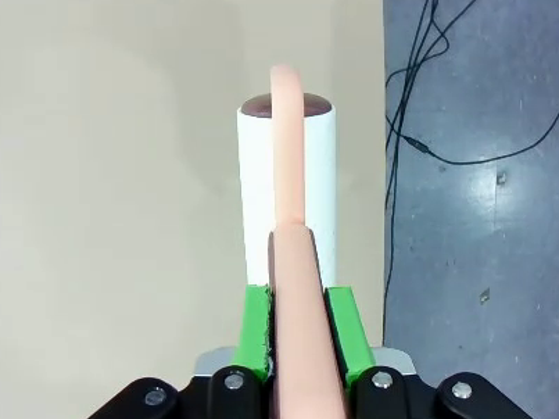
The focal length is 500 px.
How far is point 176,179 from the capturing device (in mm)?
372

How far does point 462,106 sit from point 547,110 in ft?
0.786

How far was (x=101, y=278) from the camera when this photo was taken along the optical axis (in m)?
0.404

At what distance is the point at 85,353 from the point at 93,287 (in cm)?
7.2

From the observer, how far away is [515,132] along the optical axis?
3.960ft

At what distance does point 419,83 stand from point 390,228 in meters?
0.388

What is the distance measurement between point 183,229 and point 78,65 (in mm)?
151

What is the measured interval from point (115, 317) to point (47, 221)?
10.0 cm

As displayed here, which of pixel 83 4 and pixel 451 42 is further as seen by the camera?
pixel 451 42

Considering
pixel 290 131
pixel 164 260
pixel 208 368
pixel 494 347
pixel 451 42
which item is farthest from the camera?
pixel 494 347

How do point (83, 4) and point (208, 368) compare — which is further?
point (83, 4)

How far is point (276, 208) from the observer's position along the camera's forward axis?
18.5 centimetres

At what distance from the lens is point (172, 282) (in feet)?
1.299

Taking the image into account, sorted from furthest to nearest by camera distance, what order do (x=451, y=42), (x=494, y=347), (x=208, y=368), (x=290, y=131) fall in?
(x=494, y=347) → (x=451, y=42) → (x=290, y=131) → (x=208, y=368)

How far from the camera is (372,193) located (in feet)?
1.158

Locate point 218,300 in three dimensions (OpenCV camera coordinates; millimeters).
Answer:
(-49, 72, 396)

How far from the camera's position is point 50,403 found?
0.457 m

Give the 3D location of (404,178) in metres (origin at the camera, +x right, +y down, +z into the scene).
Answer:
(0.324, -0.080, 1.277)

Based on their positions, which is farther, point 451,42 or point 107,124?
point 451,42

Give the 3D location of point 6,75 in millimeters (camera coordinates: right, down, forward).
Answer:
(-228, -108, 364)

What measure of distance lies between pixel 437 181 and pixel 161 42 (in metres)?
1.053

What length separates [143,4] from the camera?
1.104 feet

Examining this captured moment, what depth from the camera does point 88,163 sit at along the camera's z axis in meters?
0.376
